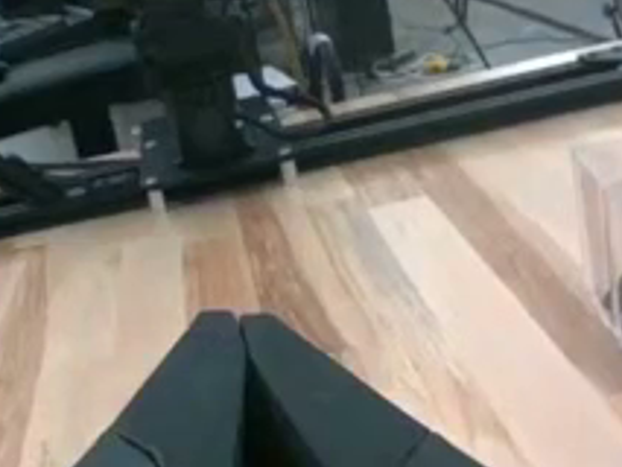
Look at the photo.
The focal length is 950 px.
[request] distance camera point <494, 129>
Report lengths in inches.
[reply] 30.6in
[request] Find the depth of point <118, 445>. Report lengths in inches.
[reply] 2.8in
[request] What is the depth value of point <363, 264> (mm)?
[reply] 589mm
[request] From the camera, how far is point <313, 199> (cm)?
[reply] 70.2cm
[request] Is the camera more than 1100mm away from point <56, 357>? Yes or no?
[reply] No
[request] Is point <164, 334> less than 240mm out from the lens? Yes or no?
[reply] No
